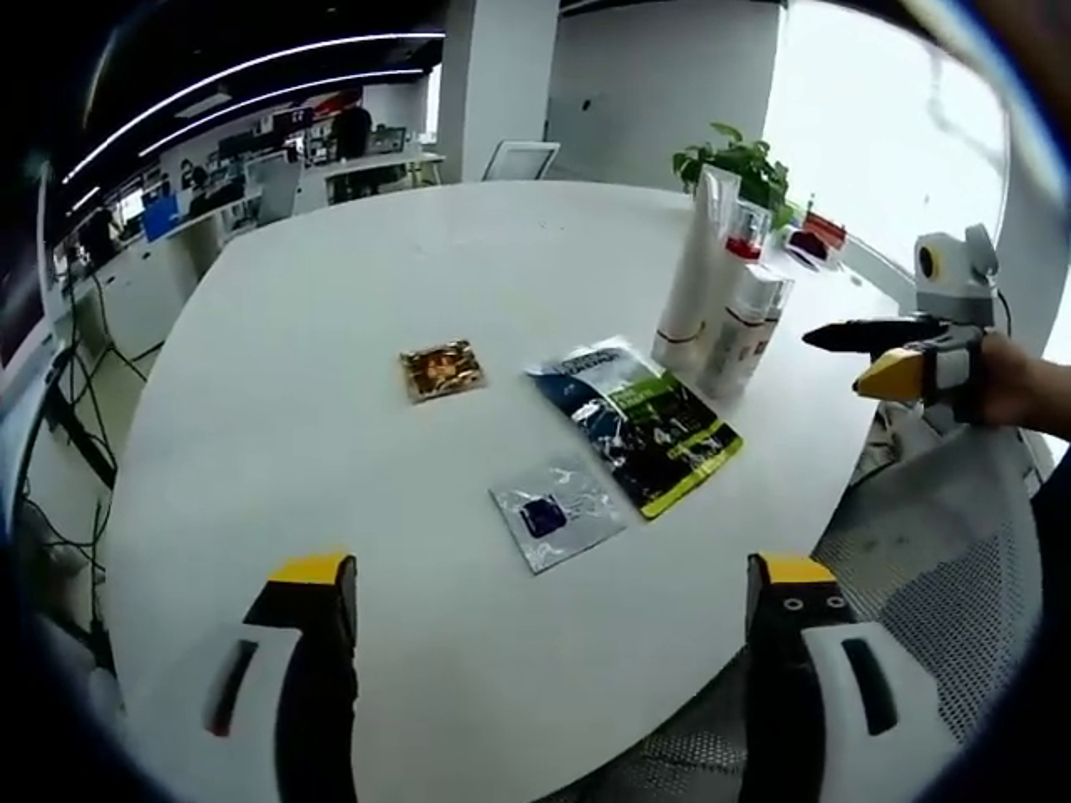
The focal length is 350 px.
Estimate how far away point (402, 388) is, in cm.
27.1
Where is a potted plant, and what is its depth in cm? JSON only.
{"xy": [763, 183], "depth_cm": 68.7}
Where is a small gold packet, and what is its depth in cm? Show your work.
Pixel: (447, 368)
Opposite edges: (407, 378), (477, 361)
Size in pixels = sqrt((477 - 407)^2 + (378 - 361)^2) = 72 px
True size ≈ 6.2 cm
Depth = focal length * true size / size in pixels = 350 * 6.2 / 72 = 30.1 cm
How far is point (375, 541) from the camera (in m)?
0.178
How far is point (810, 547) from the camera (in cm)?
19.0
